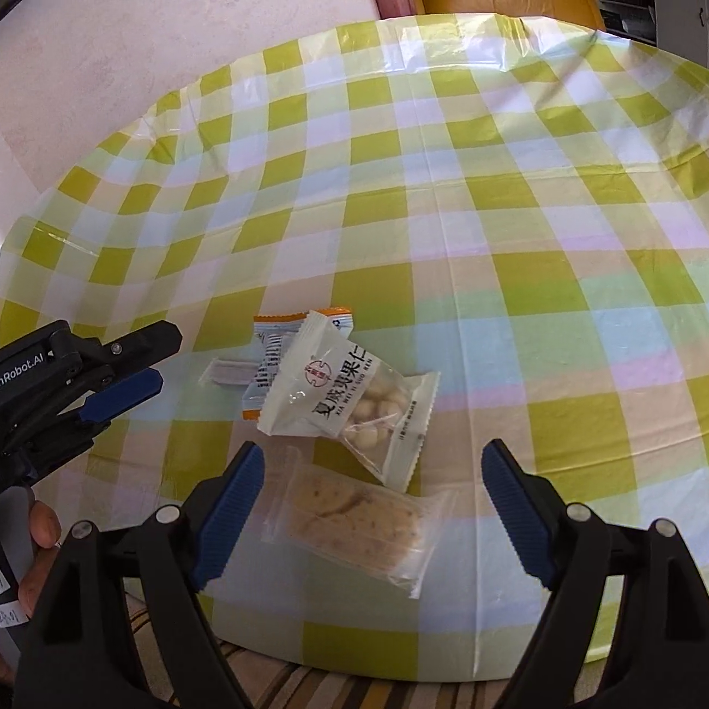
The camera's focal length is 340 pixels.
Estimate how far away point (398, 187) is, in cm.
28.5
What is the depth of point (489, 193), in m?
0.254
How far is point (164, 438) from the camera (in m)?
0.200
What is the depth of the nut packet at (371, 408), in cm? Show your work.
Actual size ~ 7.8 cm
Endpoints: (279, 367), (425, 432)
Apparent size = sqrt((425 - 279)**2 + (432 - 367)**2) = 160 px
Depth = focal length * actual size / apparent size = 340 * 7.8 / 160 = 16.6 cm
